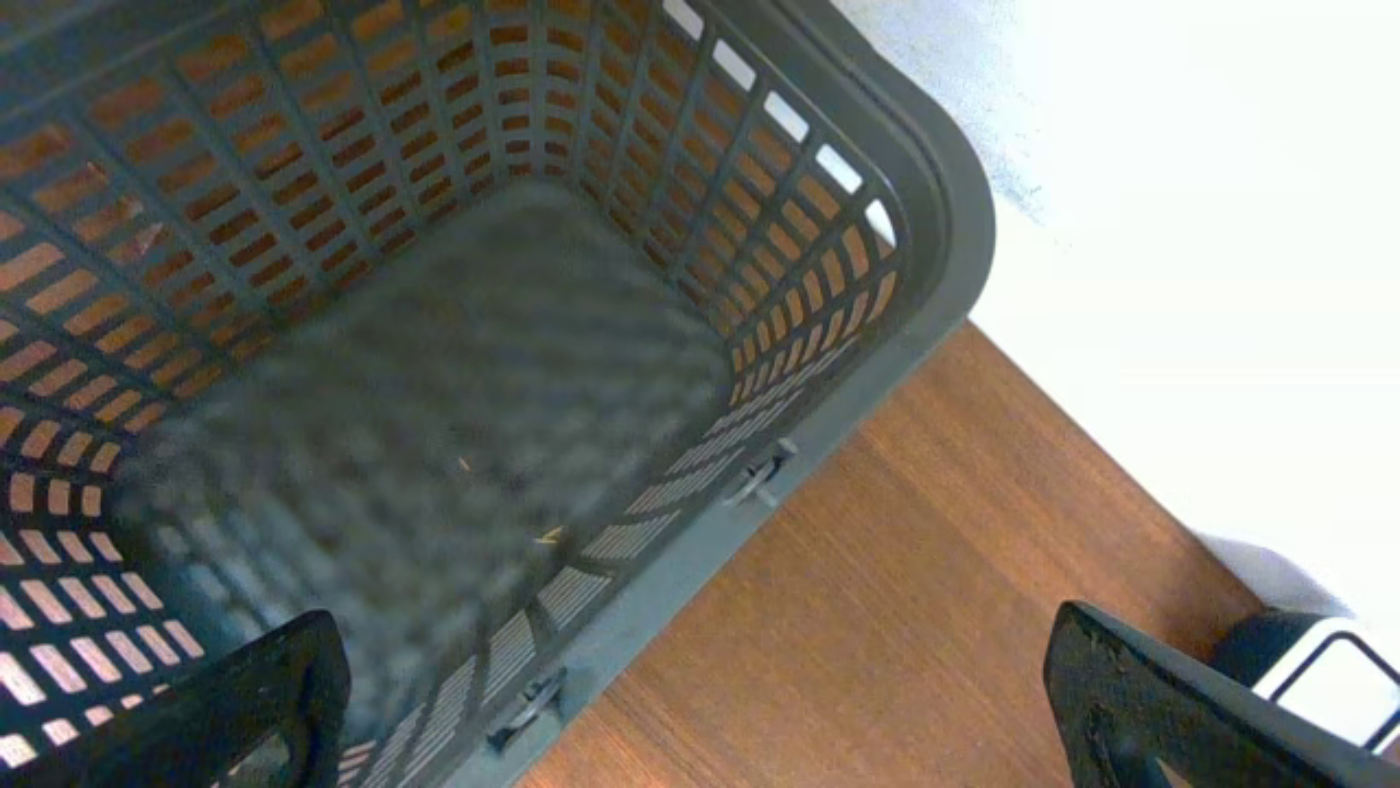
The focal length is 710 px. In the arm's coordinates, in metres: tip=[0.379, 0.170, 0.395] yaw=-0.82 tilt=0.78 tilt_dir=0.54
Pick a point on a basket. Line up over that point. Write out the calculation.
Basket: at (464, 263)
Going straight down, the gripper lands at: (609, 627)
Gap right in the image ≈ -0.091 m
Gap up in the image ≈ 0.234 m
Image right, in the arm's axes = (cos(yaw), sin(yaw)) = (cos(-0.82), sin(-0.82)) = (0.682, -0.731)
Image up, in the arm's axes = (-sin(yaw), cos(yaw)) = (0.731, 0.682)
Move = gap right · image right + gap up · image up = -0.091 · (0.682, -0.731) + 0.234 · (0.731, 0.682) = (0.109, 0.226) m
Target = tip + move = (0.379, 0.170) + (0.109, 0.226) = (0.488, 0.396) m
Distance to move = √(0.109² + 0.226²) = 0.251 m
Already lined up (within 0.02 m)? 0.251 ≥ 0.02, so no
